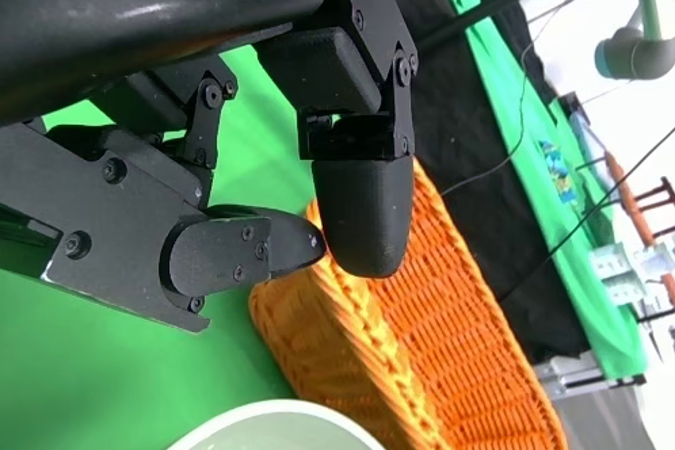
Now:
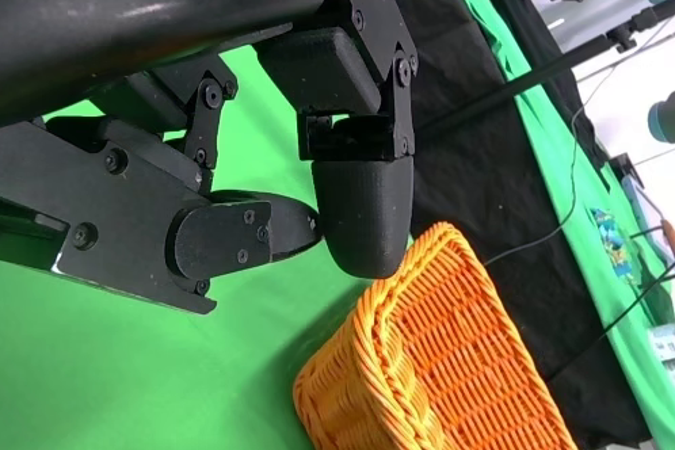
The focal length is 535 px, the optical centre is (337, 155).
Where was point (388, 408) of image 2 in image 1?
[338, 305]
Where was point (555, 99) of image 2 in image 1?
[505, 35]
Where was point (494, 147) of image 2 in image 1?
[445, 81]
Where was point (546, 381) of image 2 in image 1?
[501, 307]
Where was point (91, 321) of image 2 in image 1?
hidden
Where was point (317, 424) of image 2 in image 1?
[273, 331]
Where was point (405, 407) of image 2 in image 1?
[355, 303]
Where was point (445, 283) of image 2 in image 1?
hidden
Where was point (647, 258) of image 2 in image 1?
[590, 187]
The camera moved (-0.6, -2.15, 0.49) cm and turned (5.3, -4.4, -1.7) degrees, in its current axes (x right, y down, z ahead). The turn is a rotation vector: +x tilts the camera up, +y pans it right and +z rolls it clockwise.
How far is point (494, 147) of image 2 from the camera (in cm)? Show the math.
In image 1: (445, 81)
Lens distortion: small
With the camera's turn undone = (445, 81) rotated by (-5.3, 4.4, 1.7) degrees = (489, 134)
Disparity in y = 134 - 147 = -13 px
Pixels from centre = 134 - 155 = -21 px
Depth = (focal length · move down - pixels from centre · move ahead) / disparity = (535 · (-2.15) - (-21) · 0.49) / (-13) = (-1150.25 - (-10.29)) / (-13) = -1139.96 / (-13) = 87.7 cm
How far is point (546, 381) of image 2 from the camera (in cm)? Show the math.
In image 1: (501, 307)
Lens distortion: small
With the camera's turn undone = (501, 307) rotated by (-5.3, 4.4, 1.7) degrees = (548, 373)
Disparity in y = 373 - 381 = -8 px, too small to triangulate
Estimated depth ≈ 88.9 cm
